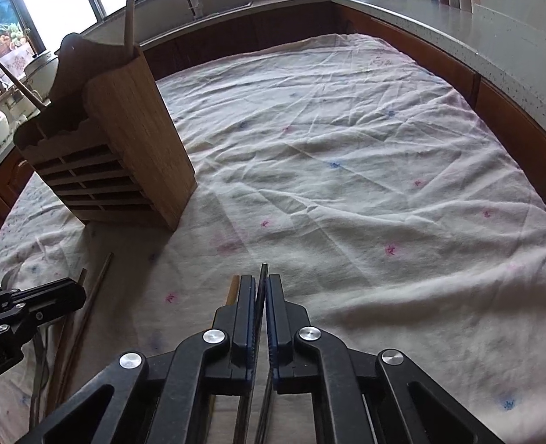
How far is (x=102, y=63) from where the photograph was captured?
15.8cm

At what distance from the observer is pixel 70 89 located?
0.580 ft

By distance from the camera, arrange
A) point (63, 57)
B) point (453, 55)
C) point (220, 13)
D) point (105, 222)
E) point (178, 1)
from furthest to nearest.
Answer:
point (178, 1) → point (220, 13) → point (453, 55) → point (105, 222) → point (63, 57)

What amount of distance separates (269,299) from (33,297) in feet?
0.460

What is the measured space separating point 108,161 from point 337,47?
430 millimetres

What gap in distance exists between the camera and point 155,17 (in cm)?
124.4

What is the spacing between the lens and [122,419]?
0.043 metres

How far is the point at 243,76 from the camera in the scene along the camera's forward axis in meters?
0.405

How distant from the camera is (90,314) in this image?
180 mm

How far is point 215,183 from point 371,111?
0.606 feet

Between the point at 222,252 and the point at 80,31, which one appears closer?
the point at 222,252

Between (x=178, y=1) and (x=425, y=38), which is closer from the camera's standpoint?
(x=425, y=38)

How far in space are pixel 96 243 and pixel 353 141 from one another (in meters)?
0.272

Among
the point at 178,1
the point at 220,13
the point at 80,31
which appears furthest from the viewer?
the point at 80,31

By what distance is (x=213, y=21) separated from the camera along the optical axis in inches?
35.58

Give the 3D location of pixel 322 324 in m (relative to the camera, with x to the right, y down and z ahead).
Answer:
(0.029, 0.059, 0.147)

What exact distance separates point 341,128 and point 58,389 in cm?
35.8

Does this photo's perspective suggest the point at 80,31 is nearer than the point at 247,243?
No

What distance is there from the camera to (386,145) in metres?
0.227

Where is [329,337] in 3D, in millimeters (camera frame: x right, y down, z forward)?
(18, 37, 80)

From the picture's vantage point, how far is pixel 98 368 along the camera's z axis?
0.149 meters

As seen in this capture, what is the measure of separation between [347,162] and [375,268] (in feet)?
0.336

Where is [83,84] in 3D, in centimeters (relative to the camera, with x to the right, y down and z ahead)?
(-16.8, -12.2, 17.3)
